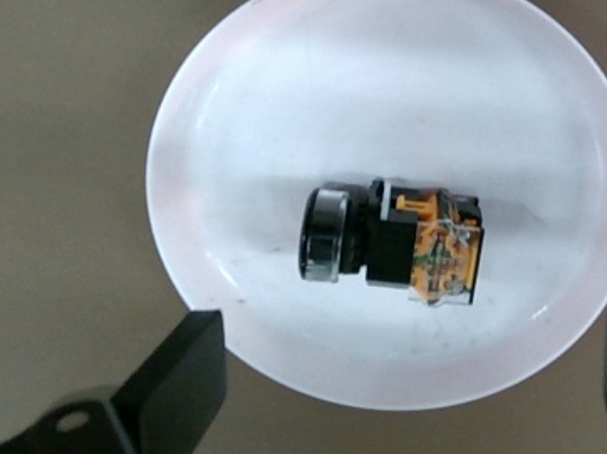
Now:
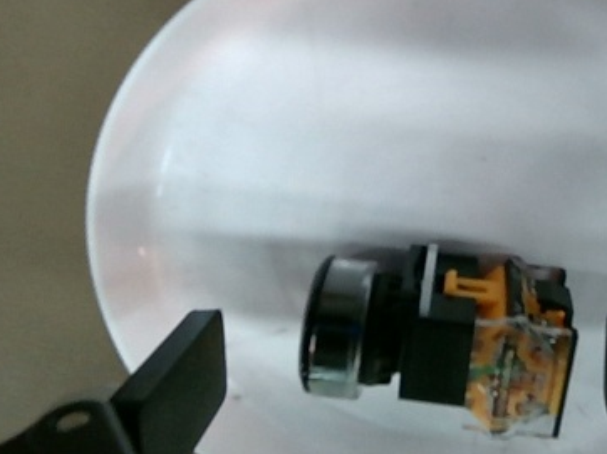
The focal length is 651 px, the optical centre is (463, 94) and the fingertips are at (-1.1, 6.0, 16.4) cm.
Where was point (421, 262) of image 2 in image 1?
[381, 190]
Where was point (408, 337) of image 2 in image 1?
[373, 234]
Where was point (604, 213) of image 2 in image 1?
[503, 157]
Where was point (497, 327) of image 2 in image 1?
[431, 227]
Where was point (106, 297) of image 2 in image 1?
[156, 220]
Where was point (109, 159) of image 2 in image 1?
[162, 125]
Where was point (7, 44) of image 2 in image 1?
[82, 41]
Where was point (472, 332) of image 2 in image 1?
[415, 231]
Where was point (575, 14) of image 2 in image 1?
[484, 25]
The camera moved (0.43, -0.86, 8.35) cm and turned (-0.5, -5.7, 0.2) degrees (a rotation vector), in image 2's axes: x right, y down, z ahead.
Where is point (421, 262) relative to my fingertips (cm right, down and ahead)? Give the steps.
Same point in image 1: (381, 190)
Lens distortion: small
Without the rotation = (381, 190) rotated by (0.5, 5.7, -0.2) degrees = (447, 184)
Shift in y = 184 - 262 = -78 px
Pixels from centre = 184 - 94 = 90 px
Depth = (focal length * move down - pixels from centre * move ahead) / shift = (651 * (-0.86) - 90 * 8.35) / (-78) = (-559.86 - 751.5) / (-78) = -1311.36 / (-78) = 16.8 cm
Right of the camera = (x - centre x) * depth / focal length = (421 - 463) * 16.8 / 651 = -1.1 cm
Down from the camera = (y - centre y) * depth / focal length = (262 - 94) * 16.8 / 651 = 4.3 cm
Offset = (right, down, depth) - fingertips = (-1.1, 4.3, 16.8) - (-1.1, 6.0, 16.4) = (0.0, -1.7, 0.4) cm
Between the fingers? maybe
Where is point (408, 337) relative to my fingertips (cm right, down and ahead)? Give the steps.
Same point in image 1: (373, 234)
Lens distortion: small
Without the rotation = (373, 234) rotated by (0.5, 5.7, -0.2) degrees = (439, 227)
Shift in y = 227 - 337 = -110 px
Pixels from centre = 227 - 94 = 133 px
Depth = (focal length * move down - pixels from centre * move ahead) / shift = (651 * (-0.86) - 133 * 8.35) / (-110) = (-559.86 - 1110.55) / (-110) = -1670.41 / (-110) = 15.2 cm
Right of the camera = (x - centre x) * depth / focal length = (408 - 463) * 15.2 / 651 = -1.3 cm
Down from the camera = (y - centre y) * depth / focal length = (337 - 94) * 15.2 / 651 = 5.7 cm
Offset = (right, down, depth) - fingertips = (-1.3, 5.7, 15.2) - (-1.1, 6.0, 16.4) = (-0.2, -0.3, -1.2) cm
Between the fingers? yes
